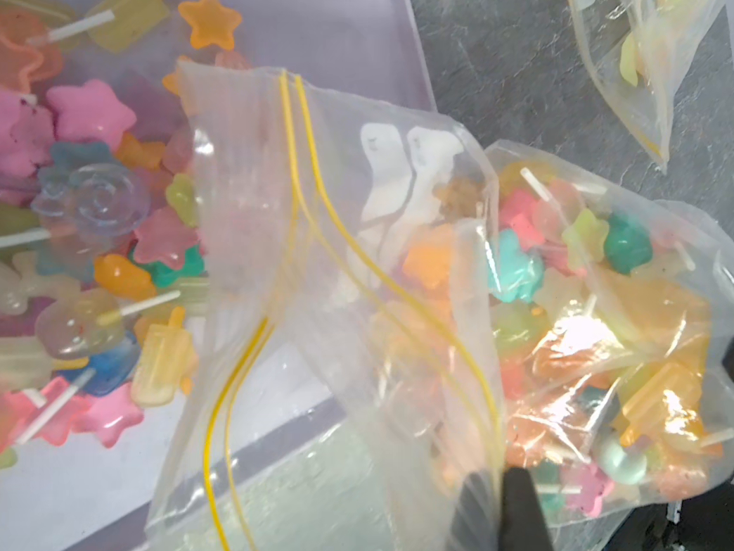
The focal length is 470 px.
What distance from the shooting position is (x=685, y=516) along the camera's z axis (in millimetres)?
354

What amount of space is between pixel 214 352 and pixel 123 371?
0.094 ft

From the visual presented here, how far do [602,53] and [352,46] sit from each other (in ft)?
0.579

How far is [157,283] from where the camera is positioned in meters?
0.195

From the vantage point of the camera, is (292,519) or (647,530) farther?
(647,530)

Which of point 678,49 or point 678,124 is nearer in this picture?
point 678,49

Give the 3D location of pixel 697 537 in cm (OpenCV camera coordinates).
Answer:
(26.2, 19.8, 34.4)

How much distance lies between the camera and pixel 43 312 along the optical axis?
0.181 m

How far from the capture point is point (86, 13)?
0.189 meters

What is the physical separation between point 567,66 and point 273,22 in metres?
0.200

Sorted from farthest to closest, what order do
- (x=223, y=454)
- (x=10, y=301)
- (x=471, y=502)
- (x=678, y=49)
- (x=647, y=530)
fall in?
(x=647, y=530) → (x=678, y=49) → (x=223, y=454) → (x=10, y=301) → (x=471, y=502)

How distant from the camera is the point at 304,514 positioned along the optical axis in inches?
9.12

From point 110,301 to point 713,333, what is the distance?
0.194 metres

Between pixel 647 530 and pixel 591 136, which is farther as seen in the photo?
pixel 647 530

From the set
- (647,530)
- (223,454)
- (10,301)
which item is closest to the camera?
(10,301)

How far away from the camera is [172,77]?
19.7 cm

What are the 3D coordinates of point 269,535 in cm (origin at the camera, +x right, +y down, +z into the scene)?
(-3.7, 10.2, 22.6)

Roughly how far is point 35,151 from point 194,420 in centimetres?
10.2

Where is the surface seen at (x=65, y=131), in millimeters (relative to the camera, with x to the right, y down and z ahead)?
(-91, -43, 174)

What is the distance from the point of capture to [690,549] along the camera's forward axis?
0.356 metres

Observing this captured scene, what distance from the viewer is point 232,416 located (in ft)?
0.723

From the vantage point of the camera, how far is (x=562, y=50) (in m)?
0.296

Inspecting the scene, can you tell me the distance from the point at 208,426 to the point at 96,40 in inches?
5.43
